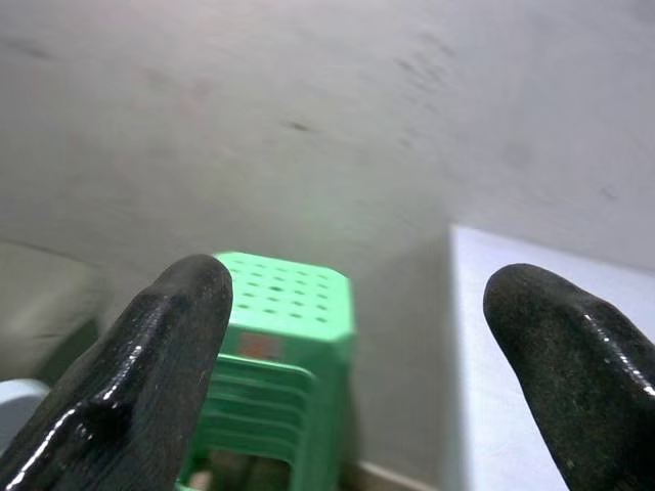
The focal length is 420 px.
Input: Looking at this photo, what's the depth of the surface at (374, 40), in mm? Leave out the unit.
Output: 793
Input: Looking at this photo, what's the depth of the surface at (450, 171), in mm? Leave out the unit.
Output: 820
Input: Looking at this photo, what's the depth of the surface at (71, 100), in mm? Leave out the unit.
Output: 955
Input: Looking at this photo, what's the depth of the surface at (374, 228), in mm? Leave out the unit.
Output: 862
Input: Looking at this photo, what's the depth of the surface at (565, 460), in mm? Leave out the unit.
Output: 74
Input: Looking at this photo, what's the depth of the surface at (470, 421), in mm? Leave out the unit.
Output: 272
